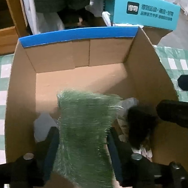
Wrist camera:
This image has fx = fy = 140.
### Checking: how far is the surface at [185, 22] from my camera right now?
Roughly 48.7 in from the viewpoint.

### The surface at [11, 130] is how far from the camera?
The camera is 5.8 in from the surface at [11, 130].

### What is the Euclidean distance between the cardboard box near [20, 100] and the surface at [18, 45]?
Estimated: 3.7 in.

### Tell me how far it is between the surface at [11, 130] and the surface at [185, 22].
Straight line: 74.7 in.

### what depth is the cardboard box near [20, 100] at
7.5 in or so.

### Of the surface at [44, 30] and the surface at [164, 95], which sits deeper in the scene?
The surface at [44, 30] is the more distant one.

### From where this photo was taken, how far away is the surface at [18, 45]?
The camera is 7.8 in from the surface at [18, 45].

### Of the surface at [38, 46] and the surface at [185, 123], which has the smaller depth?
The surface at [185, 123] is in front.

